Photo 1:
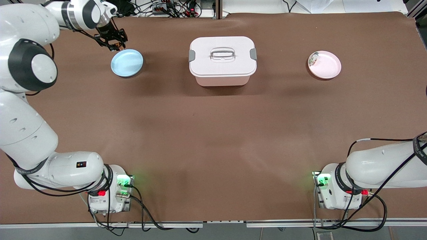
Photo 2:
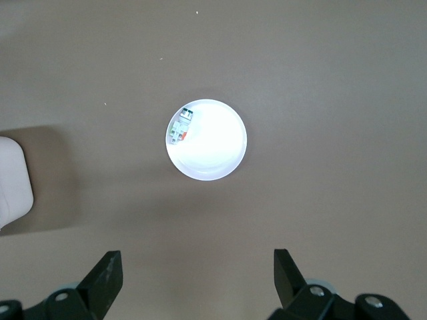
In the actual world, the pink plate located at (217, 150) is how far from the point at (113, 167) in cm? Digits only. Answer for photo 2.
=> 25.5
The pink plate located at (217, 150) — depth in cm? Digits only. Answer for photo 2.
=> 60.0
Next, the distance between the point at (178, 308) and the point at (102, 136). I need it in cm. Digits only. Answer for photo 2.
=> 47.2
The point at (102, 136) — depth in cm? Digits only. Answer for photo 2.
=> 61.0
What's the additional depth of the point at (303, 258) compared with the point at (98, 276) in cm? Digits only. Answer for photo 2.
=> 50.8
